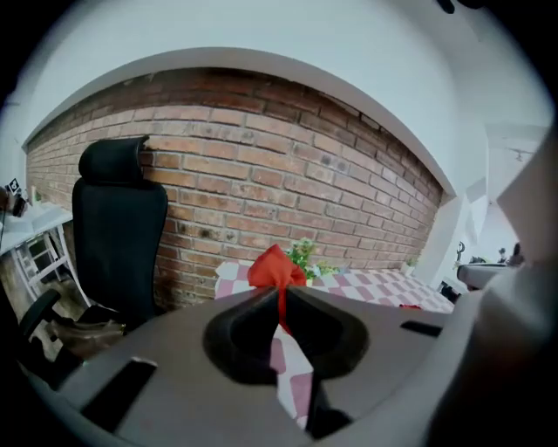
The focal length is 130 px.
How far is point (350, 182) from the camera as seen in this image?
482 millimetres

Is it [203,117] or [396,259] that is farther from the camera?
[396,259]

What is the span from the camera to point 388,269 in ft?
2.27

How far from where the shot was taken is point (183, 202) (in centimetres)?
40.6

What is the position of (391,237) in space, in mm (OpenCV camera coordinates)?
(645, 85, 620)

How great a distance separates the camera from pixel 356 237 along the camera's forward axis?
0.57 m

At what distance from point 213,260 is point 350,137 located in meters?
0.73

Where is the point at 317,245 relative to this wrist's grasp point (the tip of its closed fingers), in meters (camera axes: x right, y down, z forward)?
(0.154, 0.043, 0.433)

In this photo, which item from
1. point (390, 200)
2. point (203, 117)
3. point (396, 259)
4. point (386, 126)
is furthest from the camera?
point (396, 259)

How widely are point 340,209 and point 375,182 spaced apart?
0.715ft

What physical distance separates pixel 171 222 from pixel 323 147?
0.63m

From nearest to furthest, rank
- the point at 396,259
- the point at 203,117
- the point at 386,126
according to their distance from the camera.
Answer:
the point at 203,117, the point at 386,126, the point at 396,259

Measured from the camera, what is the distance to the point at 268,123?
1.231 ft

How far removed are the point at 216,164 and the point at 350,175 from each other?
1.646 feet

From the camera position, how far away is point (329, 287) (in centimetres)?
45.2

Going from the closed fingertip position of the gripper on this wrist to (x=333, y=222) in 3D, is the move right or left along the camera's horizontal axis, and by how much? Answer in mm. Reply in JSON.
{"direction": "right", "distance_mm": 215}

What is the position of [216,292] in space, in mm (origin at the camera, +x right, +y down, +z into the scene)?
(-177, 195, 326)

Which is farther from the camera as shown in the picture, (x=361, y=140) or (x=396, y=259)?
(x=396, y=259)

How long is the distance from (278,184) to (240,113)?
0.28 meters

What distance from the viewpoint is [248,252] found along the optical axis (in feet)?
1.64

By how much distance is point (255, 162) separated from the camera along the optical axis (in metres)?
0.41

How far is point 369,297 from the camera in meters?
0.42

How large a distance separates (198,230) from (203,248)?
73mm

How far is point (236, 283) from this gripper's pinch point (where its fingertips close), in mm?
332

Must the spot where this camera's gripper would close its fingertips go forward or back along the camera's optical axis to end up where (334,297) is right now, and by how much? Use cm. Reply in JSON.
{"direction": "back", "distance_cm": 3.2}

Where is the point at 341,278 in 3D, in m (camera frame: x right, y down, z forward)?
(0.274, 0.244, 0.529)

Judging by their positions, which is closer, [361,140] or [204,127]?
[204,127]
